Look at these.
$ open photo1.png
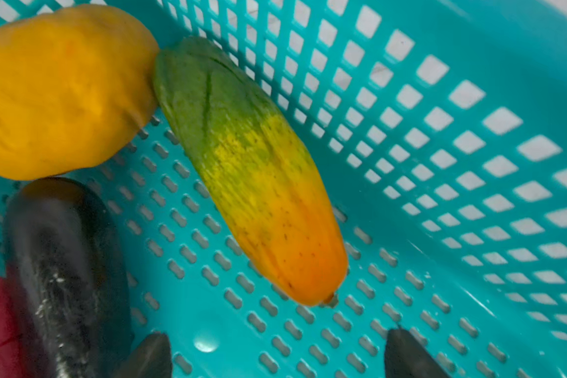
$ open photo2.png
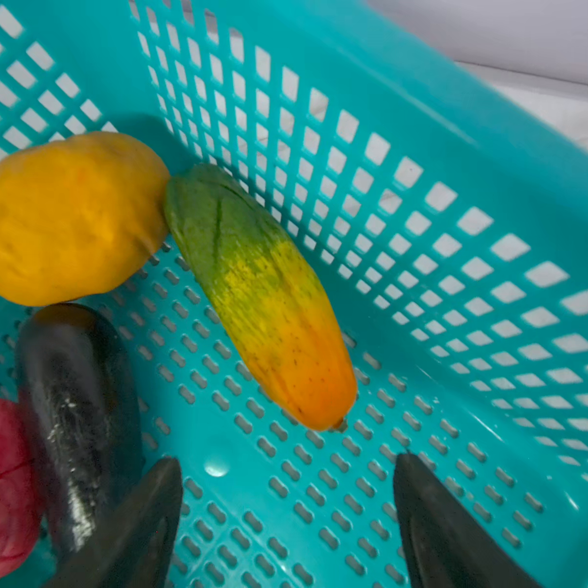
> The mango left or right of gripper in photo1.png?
left
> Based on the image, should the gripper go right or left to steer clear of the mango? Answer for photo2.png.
right
